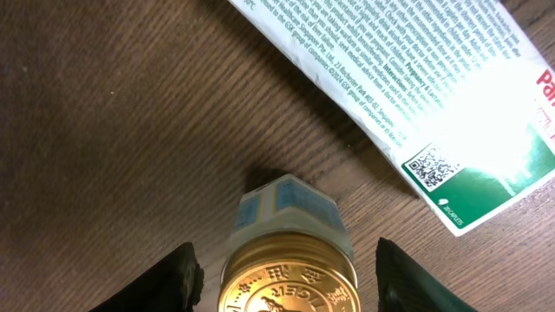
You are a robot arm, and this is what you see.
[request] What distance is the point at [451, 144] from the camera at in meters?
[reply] Approximately 0.082 m.
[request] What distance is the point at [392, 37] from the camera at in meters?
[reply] Approximately 0.073 m.
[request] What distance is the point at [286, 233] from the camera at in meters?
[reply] Approximately 0.078 m.
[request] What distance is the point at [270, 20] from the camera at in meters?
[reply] Approximately 0.074 m.
